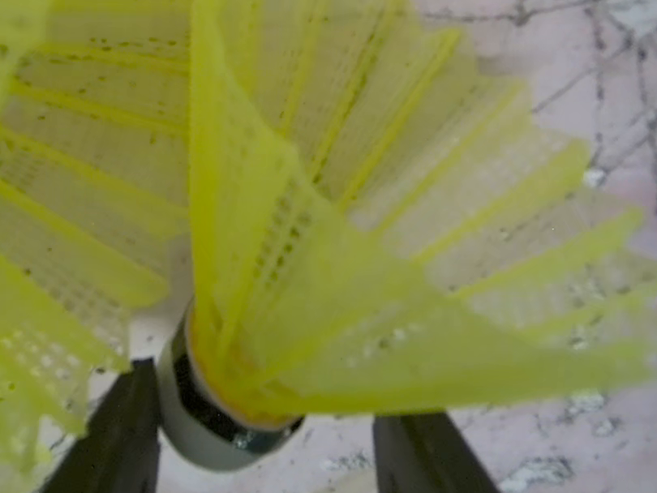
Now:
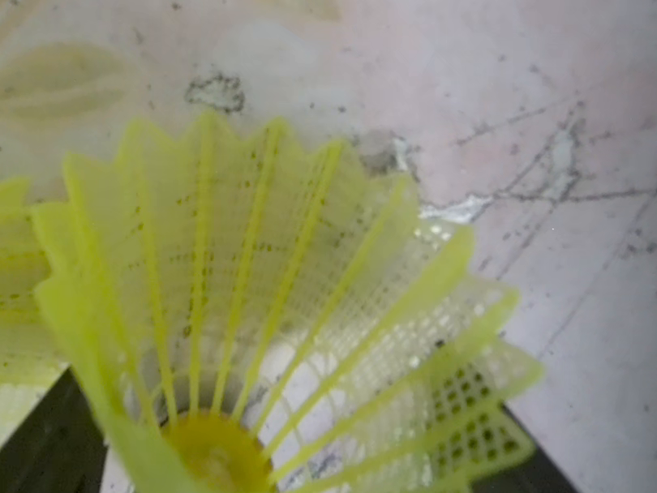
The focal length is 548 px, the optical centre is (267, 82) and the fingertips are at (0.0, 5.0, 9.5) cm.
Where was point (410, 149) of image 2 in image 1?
out of view
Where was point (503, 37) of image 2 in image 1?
out of view
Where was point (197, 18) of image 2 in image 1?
out of view
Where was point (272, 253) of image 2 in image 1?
[451, 25]
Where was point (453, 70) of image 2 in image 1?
out of view
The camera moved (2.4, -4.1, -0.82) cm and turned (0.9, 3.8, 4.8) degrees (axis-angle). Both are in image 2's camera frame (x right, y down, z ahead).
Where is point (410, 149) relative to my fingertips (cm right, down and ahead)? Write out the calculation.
In image 1: out of view, so can't triangulate
Estimated depth: about 10.2 cm
Right of the camera = (x - centre x) * depth / focal length = (410 - 267) * 10.2 / 548 = 2.7 cm
Down from the camera = (y - centre y) * depth / focal length = (149 - 82) * 10.2 / 548 = 1.2 cm
Offset = (right, down, depth) - fingertips = (2.7, 1.2, 10.2) - (0.0, 5.0, 9.5) = (2.7, -3.8, 0.7) cm
Is that point where the fingertips would close? no
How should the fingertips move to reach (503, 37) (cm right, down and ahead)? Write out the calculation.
In image 1: out of view, so can't triangulate
Estimated depth: about 9.8 cm
Right of the camera = (x - centre x) * depth / focal length = (503 - 267) * 9.8 / 548 = 4.2 cm
Down from the camera = (y - centre y) * depth / focal length = (37 - 82) * 9.8 / 548 = -0.8 cm
Offset = (right, down, depth) - fingertips = (4.2, -0.8, 9.8) - (0.0, 5.0, 9.5) = (4.2, -5.8, 0.3) cm
Is that point where the fingertips would close? no
